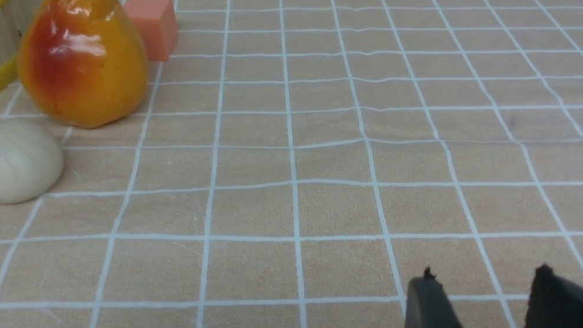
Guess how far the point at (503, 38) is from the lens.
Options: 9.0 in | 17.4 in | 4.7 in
17.4 in
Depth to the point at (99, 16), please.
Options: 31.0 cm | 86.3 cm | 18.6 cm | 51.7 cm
31.0 cm
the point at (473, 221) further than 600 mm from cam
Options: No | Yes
No
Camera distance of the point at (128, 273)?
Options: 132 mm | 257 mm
257 mm
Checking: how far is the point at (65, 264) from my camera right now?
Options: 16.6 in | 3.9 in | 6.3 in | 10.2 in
10.2 in
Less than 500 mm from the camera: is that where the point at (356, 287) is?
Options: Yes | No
Yes
